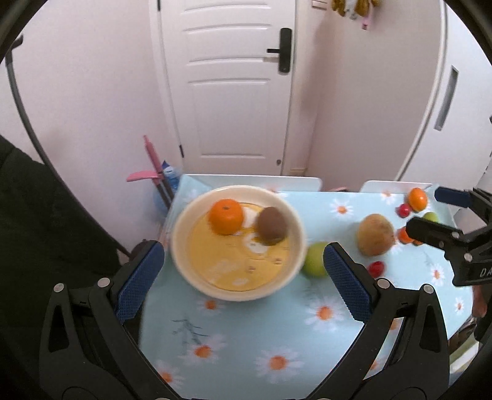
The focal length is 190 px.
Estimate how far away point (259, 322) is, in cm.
20.6
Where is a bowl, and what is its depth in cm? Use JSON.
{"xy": [251, 195], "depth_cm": 33.7}
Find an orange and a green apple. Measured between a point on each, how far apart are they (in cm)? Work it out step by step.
Orange: at (226, 215), depth ≈ 27.7 cm
Green apple: at (313, 267), depth ≈ 22.7 cm
Difference in the image plane ≈ 13.6 cm
Depth difference = 27.7 − 22.7 = 5.0 cm
Straight-line distance = √(difference in the image plane² + depth difference²) = √(13.6² + 5.0²) = 14.5 cm
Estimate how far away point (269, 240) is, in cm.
26.7
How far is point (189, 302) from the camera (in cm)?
22.5
